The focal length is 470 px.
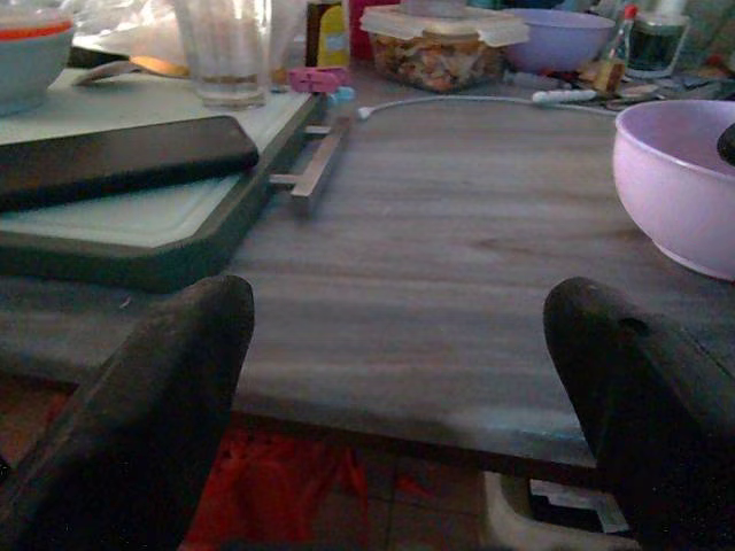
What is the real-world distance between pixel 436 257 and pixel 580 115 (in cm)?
29.9

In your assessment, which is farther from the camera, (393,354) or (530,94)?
(530,94)

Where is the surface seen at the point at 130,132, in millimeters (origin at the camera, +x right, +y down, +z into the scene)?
(-137, -81, 261)

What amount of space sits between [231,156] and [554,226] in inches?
6.88

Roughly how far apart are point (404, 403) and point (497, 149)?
0.812 feet

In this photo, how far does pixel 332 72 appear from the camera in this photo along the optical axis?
382 mm

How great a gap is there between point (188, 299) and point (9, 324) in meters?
0.144

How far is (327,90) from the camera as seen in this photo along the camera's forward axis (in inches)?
14.93

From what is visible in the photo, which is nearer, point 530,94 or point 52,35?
point 52,35

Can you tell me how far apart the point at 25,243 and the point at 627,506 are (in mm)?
218

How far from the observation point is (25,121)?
303 mm

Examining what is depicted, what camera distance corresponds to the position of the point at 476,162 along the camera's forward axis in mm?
322

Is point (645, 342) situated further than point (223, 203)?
No

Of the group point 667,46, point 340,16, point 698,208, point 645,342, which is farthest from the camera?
point 667,46

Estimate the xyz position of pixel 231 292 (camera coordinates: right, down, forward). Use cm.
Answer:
(-2.7, 0.3, 8.8)

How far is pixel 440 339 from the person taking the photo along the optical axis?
7.06 inches

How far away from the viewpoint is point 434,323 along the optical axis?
18.6 cm

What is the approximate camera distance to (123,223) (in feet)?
0.660

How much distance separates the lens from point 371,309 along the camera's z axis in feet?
0.627

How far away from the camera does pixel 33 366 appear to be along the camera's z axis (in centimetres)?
16.5

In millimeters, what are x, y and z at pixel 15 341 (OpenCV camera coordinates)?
(-131, 24, 170)

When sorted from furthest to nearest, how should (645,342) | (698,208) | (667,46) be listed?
1. (667,46)
2. (698,208)
3. (645,342)

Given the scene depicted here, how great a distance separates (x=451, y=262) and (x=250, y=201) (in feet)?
0.342
